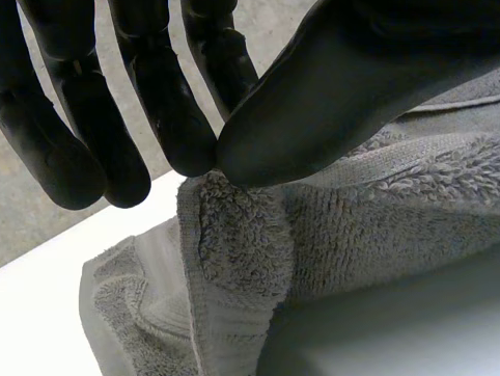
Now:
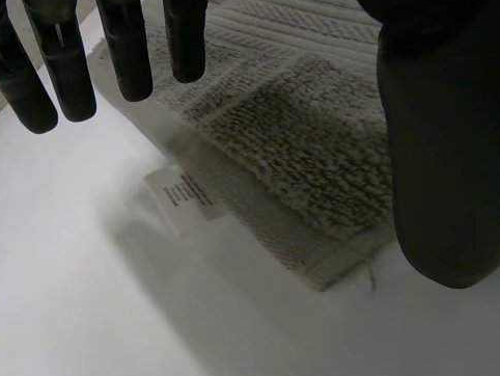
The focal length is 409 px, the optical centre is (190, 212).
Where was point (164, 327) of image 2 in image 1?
out of view
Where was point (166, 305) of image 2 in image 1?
out of view
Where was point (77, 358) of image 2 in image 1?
out of view
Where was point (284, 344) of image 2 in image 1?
out of view
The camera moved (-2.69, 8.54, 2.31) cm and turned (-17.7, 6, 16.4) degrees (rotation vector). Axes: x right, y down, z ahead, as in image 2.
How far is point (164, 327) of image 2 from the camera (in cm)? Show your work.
Same point in image 1: out of view, so can't triangulate
Estimated depth ≈ 15.2 cm
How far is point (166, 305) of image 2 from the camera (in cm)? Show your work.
Same point in image 1: out of view, so can't triangulate
Estimated depth ≈ 15.8 cm
